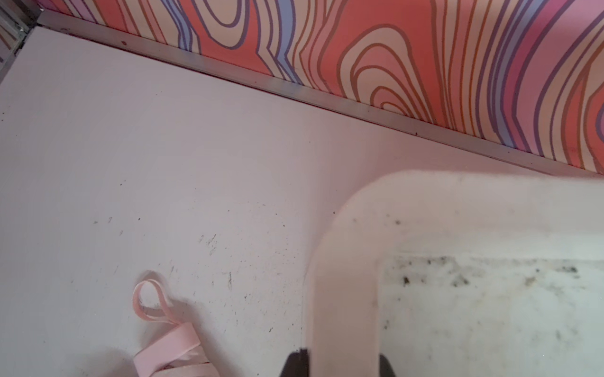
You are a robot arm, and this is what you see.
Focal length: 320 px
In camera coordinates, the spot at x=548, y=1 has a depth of 238 mm.
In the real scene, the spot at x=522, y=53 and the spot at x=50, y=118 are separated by 499 mm, point to point.
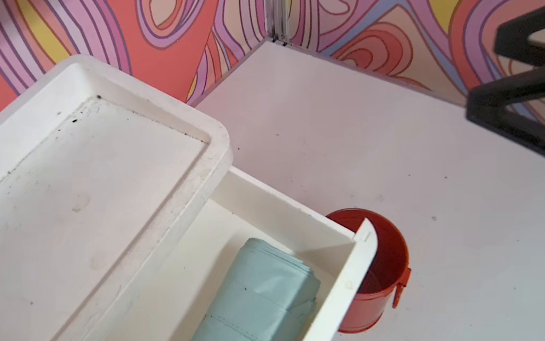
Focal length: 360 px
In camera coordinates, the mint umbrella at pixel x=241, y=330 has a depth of 249 mm.
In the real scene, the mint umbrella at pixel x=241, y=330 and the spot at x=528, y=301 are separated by 372 mm, point to point.
